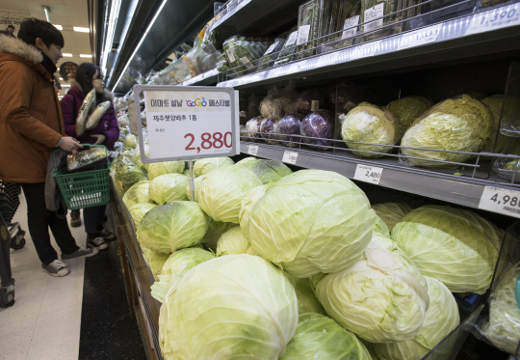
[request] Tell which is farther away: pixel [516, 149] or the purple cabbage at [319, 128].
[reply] The purple cabbage at [319, 128]
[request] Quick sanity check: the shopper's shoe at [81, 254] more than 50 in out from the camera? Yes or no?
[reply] Yes
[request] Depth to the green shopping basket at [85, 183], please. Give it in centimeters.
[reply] 194.1 cm
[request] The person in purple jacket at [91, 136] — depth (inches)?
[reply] 89.9 in
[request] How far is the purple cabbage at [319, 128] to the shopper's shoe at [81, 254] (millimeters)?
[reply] 1874 mm
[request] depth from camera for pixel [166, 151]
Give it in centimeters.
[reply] 103.4 cm
